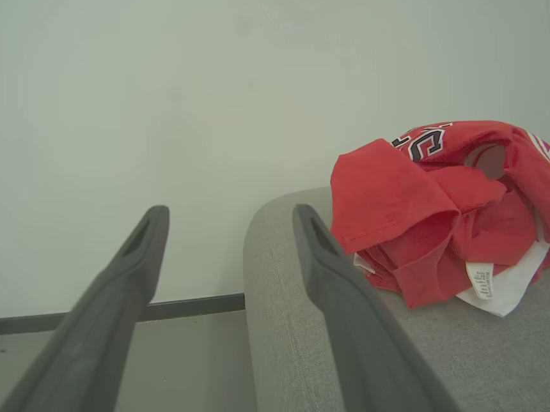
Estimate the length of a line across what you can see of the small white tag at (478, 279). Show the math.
Real span: about 2.8 cm
Opposite edges: (478, 297), (479, 263)
Span in pixels = sqrt((479 - 478)^2 + (297 - 263)^2) = 34 px
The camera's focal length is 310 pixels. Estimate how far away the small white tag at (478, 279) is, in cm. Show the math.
Distance from the camera = focal length * real span / span in pixels = 310 * 2.8 / 34 = 25.5 cm
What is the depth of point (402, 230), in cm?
25.5
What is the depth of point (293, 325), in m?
0.32
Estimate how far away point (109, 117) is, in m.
0.57
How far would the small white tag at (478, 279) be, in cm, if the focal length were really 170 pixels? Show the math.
Distance from the camera = focal length * real span / span in pixels = 170 * 2.8 / 34 = 14.0 cm
